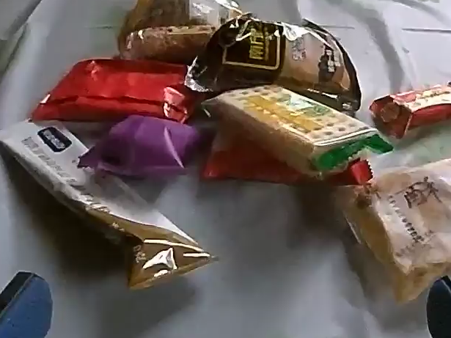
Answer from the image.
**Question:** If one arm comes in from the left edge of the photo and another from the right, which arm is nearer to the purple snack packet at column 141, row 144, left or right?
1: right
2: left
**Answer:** 2

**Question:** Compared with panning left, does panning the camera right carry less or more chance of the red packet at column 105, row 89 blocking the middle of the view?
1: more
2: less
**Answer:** 2

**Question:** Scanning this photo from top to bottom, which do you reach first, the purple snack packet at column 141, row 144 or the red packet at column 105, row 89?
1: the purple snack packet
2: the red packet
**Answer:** 2

